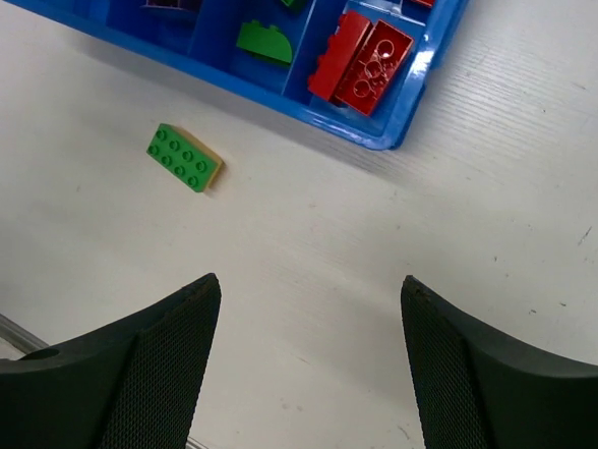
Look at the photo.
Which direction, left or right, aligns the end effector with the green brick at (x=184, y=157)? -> Pretty sure it's left.
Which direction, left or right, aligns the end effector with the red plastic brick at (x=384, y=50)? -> Pretty sure it's right.
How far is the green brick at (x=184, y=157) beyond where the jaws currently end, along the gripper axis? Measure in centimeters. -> Approx. 19.7 cm.
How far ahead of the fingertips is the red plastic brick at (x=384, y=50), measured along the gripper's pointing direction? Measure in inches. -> 8.4 in along the approach axis.
